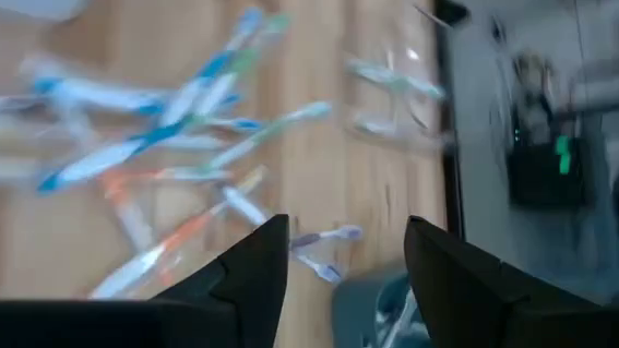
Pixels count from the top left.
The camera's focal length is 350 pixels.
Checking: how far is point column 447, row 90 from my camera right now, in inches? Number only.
23.9
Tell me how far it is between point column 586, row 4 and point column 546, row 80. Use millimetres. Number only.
1898
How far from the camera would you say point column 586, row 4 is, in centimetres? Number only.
423.1
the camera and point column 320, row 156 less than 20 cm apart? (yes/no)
no
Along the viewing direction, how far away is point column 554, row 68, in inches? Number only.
137.9
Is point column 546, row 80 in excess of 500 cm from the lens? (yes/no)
no
